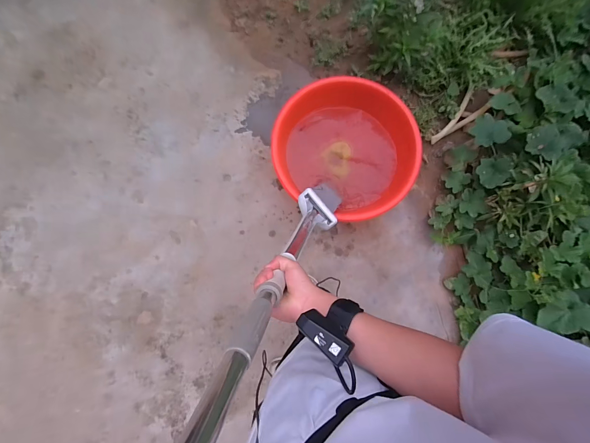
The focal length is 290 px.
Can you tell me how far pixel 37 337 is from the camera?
52.26 inches

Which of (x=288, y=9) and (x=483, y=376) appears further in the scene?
(x=288, y=9)

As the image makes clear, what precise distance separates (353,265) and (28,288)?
1508 millimetres

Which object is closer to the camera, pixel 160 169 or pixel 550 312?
pixel 550 312

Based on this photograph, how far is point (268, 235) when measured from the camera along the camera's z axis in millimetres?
1400

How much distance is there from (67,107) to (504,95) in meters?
2.079

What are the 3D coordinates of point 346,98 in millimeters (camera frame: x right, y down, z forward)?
(239, -570, 1361)

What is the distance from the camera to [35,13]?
5.071ft

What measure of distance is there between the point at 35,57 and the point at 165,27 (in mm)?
668

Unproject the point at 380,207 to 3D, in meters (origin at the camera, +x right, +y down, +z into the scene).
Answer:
(0.367, -0.059, 1.266)

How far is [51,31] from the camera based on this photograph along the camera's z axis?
152.3 centimetres

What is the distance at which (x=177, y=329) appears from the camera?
1.347m

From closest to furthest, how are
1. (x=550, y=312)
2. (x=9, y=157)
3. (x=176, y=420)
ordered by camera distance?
(x=550, y=312)
(x=176, y=420)
(x=9, y=157)

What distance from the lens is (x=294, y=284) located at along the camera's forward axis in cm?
43.9

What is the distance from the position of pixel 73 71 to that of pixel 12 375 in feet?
4.784

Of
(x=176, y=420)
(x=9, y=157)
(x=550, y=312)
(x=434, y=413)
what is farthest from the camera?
(x=9, y=157)

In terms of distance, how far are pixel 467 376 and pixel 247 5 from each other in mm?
1812

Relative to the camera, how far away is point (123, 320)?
4.341 ft

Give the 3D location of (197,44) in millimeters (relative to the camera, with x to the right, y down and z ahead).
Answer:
(-499, -911, 1511)

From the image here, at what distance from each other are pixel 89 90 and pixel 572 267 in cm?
232.2

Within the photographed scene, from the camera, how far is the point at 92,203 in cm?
139.6

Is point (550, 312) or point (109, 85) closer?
point (550, 312)

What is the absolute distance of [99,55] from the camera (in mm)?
1486
